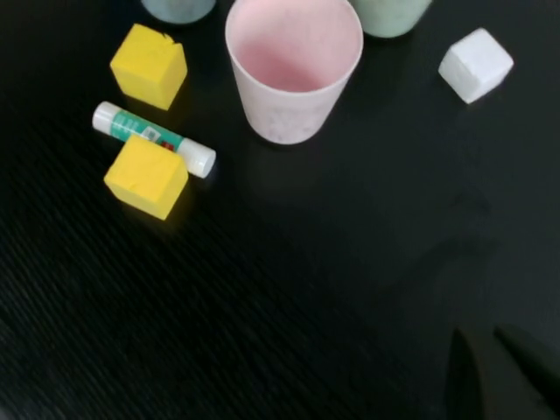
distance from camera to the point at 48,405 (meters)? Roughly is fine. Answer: 0.32m
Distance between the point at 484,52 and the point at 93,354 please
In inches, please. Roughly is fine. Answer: 14in
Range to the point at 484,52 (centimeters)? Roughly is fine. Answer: 39cm
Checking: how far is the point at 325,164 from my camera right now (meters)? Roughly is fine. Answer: 0.38m
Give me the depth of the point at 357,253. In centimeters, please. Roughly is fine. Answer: 36cm
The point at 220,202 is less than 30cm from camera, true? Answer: no
